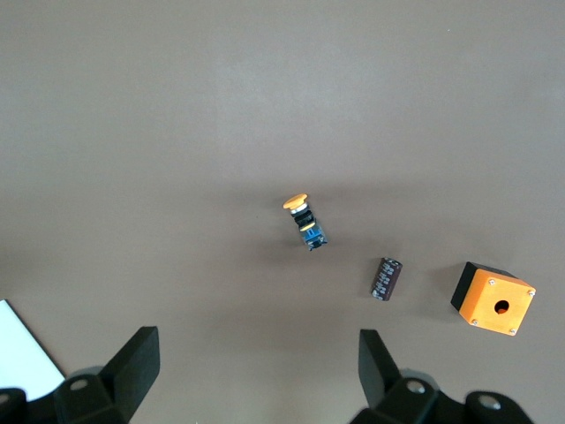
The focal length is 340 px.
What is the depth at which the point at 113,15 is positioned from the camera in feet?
1.539

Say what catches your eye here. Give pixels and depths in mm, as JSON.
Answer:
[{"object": "orange-capped button", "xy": [305, 222], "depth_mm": 497}, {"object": "orange box", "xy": [494, 299], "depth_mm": 478}, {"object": "black cylinder", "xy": [386, 278], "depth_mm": 515}]

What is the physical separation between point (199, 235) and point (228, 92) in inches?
8.65

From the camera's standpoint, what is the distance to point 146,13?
46.7 centimetres

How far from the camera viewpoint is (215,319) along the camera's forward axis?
570 millimetres

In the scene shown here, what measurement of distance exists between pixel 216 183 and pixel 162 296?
0.213 m

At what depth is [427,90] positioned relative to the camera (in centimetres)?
47.5

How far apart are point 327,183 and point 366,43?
19.9 centimetres

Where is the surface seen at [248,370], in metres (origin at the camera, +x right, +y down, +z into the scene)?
(-0.063, 0.273, 0.590)

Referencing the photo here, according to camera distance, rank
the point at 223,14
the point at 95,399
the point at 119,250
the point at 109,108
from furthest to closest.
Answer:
the point at 119,250 > the point at 109,108 > the point at 223,14 > the point at 95,399

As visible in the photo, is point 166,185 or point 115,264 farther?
point 115,264

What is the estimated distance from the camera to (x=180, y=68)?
481mm

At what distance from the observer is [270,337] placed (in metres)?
0.574

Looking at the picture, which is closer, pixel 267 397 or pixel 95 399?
pixel 95 399

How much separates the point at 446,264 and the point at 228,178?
36.3 cm

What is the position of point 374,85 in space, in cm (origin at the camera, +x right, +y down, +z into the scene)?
(12.6, -17.9, 47.7)

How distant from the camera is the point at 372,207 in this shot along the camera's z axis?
0.516m

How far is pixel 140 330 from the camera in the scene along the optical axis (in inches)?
5.75
